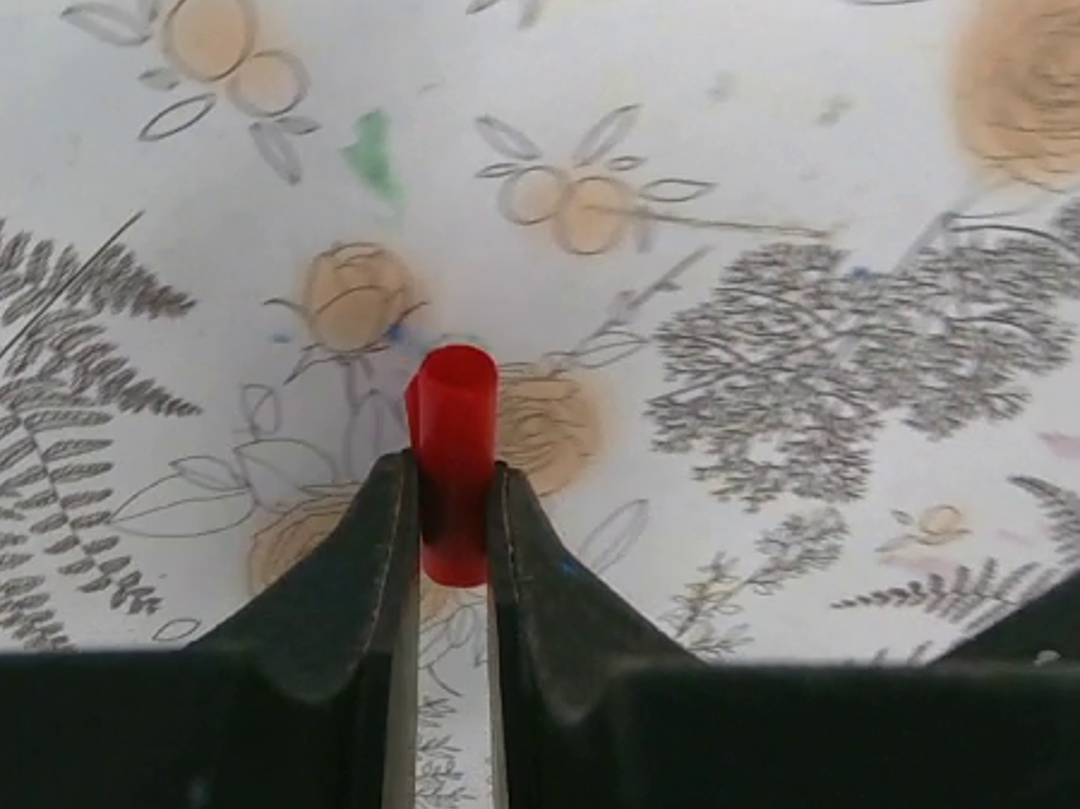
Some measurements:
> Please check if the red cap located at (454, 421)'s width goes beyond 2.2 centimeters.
no
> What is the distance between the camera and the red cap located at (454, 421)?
around 128 millimeters
